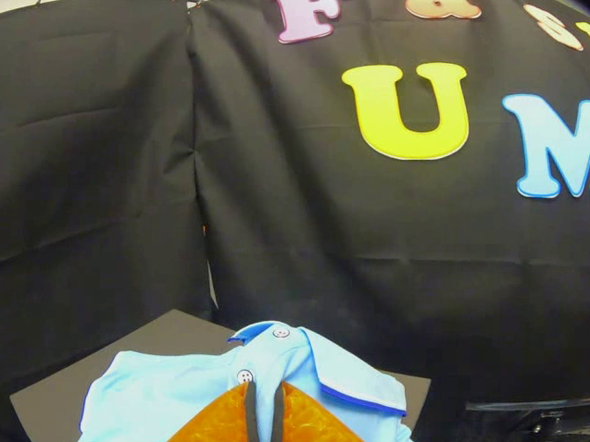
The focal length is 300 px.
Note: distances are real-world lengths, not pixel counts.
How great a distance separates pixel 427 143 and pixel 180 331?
0.72 m

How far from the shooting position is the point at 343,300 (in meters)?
0.87

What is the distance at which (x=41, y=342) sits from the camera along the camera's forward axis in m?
0.53

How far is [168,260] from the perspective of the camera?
2.846 ft

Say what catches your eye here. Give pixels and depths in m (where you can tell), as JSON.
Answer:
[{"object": "dark counter", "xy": [60, 399], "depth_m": 0.211}, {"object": "light blue shirt", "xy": [152, 399]}]

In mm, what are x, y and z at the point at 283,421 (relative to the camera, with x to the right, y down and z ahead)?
(-3, 85, 89)

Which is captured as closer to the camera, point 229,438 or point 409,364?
point 229,438

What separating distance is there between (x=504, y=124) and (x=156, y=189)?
3.178 feet

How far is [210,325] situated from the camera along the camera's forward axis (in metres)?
0.40

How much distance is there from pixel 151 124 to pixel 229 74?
0.991 ft

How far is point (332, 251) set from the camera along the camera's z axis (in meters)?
0.86

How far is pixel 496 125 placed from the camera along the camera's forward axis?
0.59 metres

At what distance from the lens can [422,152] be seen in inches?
28.02

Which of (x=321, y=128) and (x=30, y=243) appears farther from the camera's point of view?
(x=321, y=128)

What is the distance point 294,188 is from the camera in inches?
35.00

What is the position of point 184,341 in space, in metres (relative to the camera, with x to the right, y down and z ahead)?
(-0.149, 0.185, 0.361)

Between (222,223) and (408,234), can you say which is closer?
(408,234)

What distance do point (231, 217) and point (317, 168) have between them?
0.33 m
